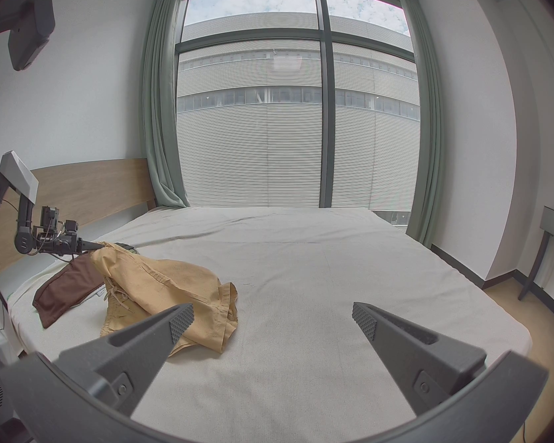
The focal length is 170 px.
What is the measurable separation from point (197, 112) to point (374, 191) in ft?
5.851

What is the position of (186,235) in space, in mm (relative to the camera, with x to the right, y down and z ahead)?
(-491, 76, 857)

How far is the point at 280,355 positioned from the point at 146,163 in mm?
1746

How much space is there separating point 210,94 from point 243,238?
1.362 meters

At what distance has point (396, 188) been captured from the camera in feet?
4.728

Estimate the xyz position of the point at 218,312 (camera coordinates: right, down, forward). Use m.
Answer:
(-0.134, 0.210, 0.355)

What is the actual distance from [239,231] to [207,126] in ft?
3.534

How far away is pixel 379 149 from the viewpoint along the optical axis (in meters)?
1.347

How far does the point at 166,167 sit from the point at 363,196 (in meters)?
1.793

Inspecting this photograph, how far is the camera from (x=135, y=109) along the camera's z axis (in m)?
1.081

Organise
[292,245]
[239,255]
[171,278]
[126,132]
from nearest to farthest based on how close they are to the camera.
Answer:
[171,278] → [239,255] → [292,245] → [126,132]

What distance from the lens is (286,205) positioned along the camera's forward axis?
5.226ft

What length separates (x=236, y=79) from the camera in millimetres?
1230

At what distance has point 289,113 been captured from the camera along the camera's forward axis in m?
1.347

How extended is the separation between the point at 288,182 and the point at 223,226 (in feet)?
2.575

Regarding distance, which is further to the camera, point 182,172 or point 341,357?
point 182,172

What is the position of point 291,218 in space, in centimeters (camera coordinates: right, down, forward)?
(10.1, -2.3, 116.8)

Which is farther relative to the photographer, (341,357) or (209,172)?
(209,172)

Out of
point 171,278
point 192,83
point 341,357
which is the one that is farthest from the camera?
point 192,83

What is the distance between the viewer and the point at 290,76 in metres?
1.241

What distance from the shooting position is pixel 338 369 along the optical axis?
0.843ft

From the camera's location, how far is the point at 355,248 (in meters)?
0.740

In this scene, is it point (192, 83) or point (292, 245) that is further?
point (192, 83)
